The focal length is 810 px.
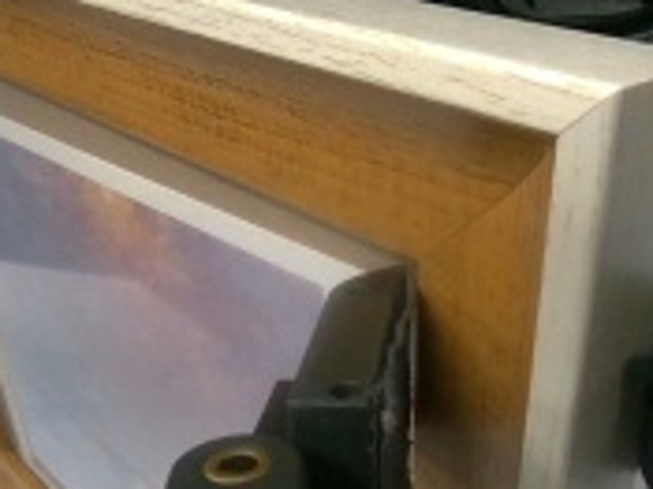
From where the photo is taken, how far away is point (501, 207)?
0.083 meters

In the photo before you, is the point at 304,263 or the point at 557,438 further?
the point at 304,263

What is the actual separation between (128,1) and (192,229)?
0.041 meters

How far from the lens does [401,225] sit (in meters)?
0.096

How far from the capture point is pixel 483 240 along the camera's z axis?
8.6cm

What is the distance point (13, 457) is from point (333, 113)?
216mm

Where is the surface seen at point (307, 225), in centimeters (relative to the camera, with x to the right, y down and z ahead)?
(-0.2, -0.2, 11.4)

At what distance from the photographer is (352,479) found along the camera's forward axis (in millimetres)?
72

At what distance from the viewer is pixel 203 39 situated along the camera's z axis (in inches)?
4.73

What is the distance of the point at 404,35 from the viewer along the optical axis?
0.087 m

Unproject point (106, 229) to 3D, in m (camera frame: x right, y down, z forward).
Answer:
(-0.046, -0.003, 0.182)

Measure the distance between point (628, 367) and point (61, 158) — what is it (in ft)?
0.464

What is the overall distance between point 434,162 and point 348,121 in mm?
14

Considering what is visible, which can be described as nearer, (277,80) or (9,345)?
(277,80)

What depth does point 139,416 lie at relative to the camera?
19.8cm

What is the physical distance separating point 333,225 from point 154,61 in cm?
4.9

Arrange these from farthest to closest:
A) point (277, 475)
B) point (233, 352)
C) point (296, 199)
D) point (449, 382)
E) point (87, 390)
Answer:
point (87, 390)
point (233, 352)
point (296, 199)
point (449, 382)
point (277, 475)

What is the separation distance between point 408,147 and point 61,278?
0.138m

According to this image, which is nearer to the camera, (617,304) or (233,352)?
(617,304)

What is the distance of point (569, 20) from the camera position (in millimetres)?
1496

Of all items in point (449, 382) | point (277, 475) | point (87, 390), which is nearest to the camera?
point (277, 475)

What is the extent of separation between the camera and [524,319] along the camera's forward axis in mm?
83

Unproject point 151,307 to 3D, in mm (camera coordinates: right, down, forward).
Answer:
(-36, 14, 176)
